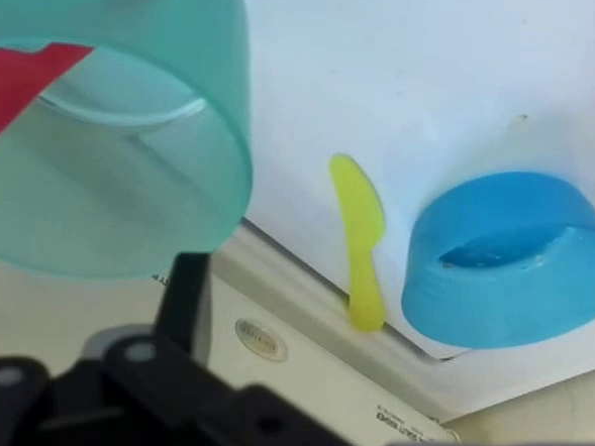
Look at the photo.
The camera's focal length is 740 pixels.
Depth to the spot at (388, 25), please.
about 316 millimeters
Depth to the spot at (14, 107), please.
about 189 millimeters
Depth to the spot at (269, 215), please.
about 410 millimeters
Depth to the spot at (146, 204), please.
about 218 millimeters
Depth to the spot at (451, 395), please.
about 597 millimeters
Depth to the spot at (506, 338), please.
about 440 millimeters
